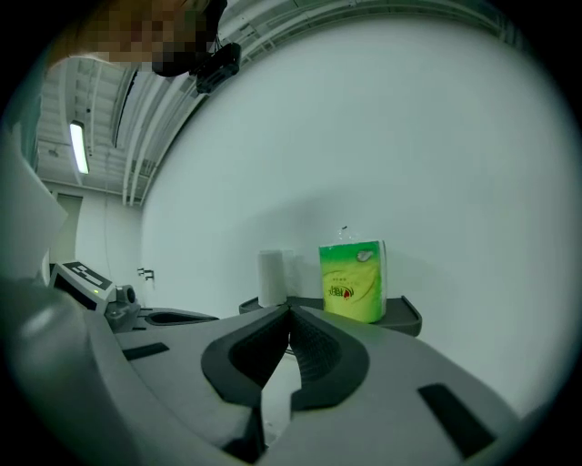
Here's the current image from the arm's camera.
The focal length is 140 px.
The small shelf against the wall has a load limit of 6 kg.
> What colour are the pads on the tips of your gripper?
Black
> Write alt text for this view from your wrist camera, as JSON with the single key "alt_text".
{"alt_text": "Wide-angle view past a gripper's dark fingertips toward a packaged item and a white cylinder on a dark shelf against a plain wall."}
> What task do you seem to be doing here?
Possibly reaching for items on a shelf
> Estimate how far from the lens point 226,241 is. (in cm) Number only.
39.4
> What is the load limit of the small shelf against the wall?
6 kg
